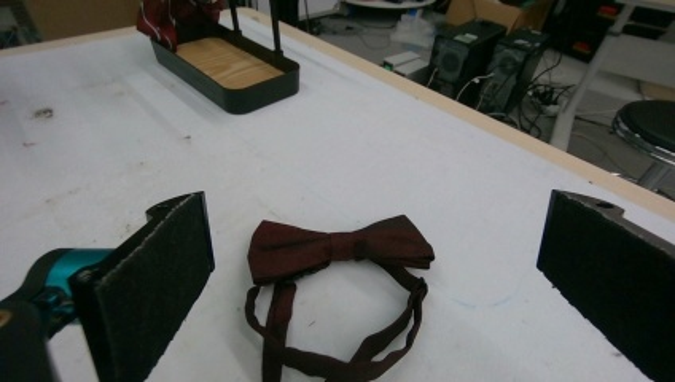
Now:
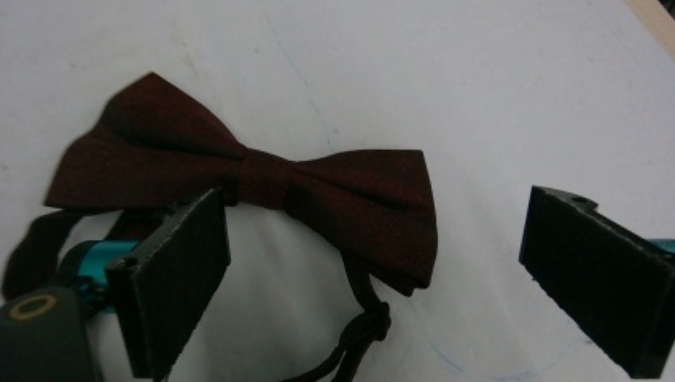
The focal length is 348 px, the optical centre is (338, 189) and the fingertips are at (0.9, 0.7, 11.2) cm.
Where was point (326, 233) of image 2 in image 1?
[378, 257]
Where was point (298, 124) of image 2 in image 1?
[339, 223]
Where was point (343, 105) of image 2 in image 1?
[356, 209]
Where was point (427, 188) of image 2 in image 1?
[415, 228]
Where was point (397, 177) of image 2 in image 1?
[398, 227]
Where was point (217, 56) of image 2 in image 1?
[285, 206]
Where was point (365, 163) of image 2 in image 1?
[381, 225]
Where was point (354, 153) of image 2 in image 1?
[375, 223]
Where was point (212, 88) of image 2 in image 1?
[290, 220]
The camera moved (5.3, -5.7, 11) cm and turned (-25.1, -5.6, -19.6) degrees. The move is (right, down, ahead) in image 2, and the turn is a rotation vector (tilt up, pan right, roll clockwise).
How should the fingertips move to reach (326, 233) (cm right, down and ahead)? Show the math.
Same point in image 1: (378, 257)
Lens distortion: small
With the camera's turn undone = (378, 257) rotated by (25.1, 5.6, 19.6) degrees = (414, 121)
Disparity in y = 121 − 233 = -112 px
Pixels from centre = 121 − 189 = -68 px
Depth = (focal length × move down − pixels from centre × move ahead) / disparity = (348 × (-5.7) − (-68) × 11) / (-112) = (-1983.6 − (-748)) / (-112) = -1235.6 / (-112) = 11.0 cm
Right of the camera = (x − centre x) × depth / focal length = (326 − 338) × 11.0 / 348 = -0.4 cm
Down from the camera = (y − centre y) × depth / focal length = (233 − 189) × 11.0 / 348 = 1.4 cm
From the fingertips = (right, down, depth) − fingertips = (-0.4, 1.4, 11.0) − (0.9, 0.7, 11.2) = (-1.3, 0.7, -0.2) cm
Between the fingers? yes
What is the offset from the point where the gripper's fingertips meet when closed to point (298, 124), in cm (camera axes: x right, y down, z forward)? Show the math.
Same point in image 1: (339, 223)
Lens distortion: small
With the camera's turn undone = (339, 223) rotated by (25.1, 5.6, 19.6) degrees = (389, 73)
Disparity in x = 389 − 298 = 91 px
Pixels from centre = 389 − 338 = 51 px
Depth = (focal length × move right − pixels from centre × move ahead) / disparity = (348 × 5.3 − 51 × 11) / 91 = (1844.4 − 561) / 91 = 1283.4 / 91 = 14.1 cm
Right of the camera = (x − centre x) × depth / focal length = (298 − 338) × 14.1 / 348 = -1.6 cm
Down from the camera = (y − centre y) × depth / focal length = (124 − 189) × 14.1 / 348 = -2.6 cm
From the fingertips = (right, down, depth) − fingertips = (-1.6, -2.6, 14.1) − (0.9, 0.7, 11.2) = (-2.5, -3.3, 2.9) cm
Between the fingers? no
